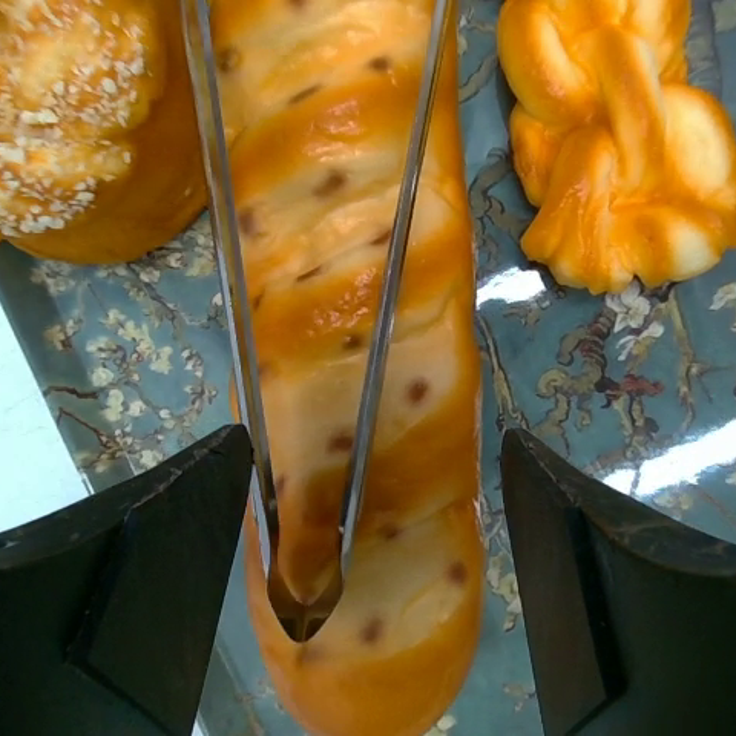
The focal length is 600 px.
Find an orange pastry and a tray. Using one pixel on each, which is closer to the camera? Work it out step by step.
Orange pastry: pixel (629, 161), depth ≈ 18.6 cm
Tray: pixel (729, 394), depth ≈ 21.0 cm
Compare the depths: 18.6 < 21.0
Closer: orange pastry
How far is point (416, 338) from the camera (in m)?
0.180
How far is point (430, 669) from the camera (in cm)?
18.1
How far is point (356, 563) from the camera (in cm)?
17.8
